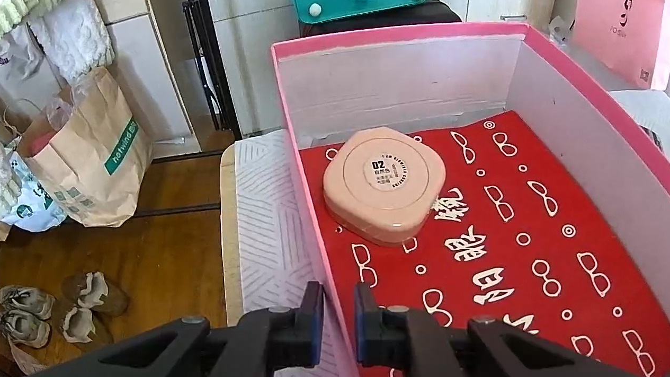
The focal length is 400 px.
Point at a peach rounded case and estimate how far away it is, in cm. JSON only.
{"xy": [382, 184], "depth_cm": 25.8}
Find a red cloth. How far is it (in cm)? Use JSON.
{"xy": [471, 263], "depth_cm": 23.8}
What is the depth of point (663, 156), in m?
0.17
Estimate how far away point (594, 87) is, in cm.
21.5
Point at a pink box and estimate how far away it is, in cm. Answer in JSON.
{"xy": [409, 78], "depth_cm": 28.8}
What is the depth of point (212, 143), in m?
1.31
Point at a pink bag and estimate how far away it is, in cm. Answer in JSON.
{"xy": [624, 11], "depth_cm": 70.5}
